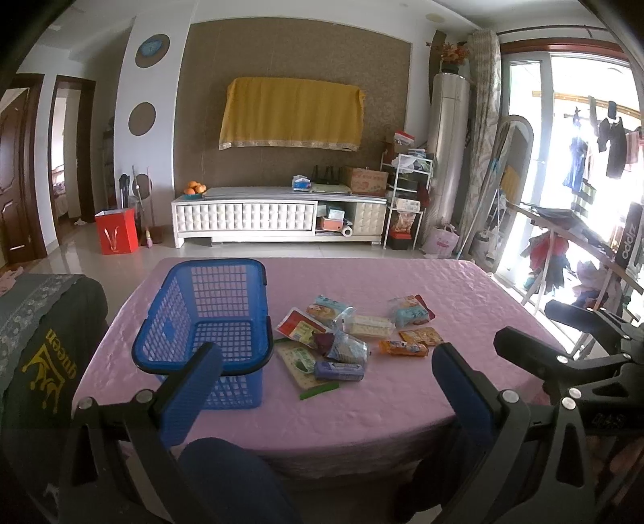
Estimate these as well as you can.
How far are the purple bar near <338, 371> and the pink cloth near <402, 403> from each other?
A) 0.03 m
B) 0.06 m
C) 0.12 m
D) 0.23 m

C) 0.12 m

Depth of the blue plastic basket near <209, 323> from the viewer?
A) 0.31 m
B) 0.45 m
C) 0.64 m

B) 0.45 m

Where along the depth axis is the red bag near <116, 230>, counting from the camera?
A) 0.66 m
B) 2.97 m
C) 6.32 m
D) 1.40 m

D) 1.40 m

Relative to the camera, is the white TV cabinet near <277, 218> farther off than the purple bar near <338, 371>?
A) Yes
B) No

A) Yes

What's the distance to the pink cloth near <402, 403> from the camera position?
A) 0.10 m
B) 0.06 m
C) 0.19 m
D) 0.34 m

D) 0.34 m

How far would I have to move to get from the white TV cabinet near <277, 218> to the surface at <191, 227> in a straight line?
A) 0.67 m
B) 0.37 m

A) 0.67 m

